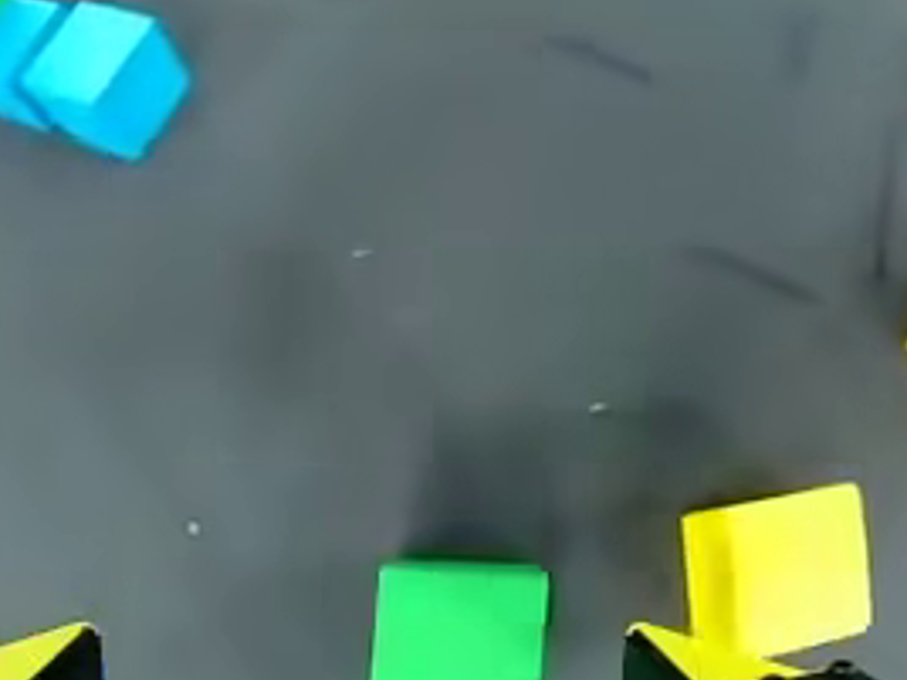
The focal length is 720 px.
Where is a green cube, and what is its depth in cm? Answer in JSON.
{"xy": [458, 627], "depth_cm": 11.9}
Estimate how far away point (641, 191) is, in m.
0.17
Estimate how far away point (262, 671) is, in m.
0.15
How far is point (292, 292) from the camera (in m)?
0.17
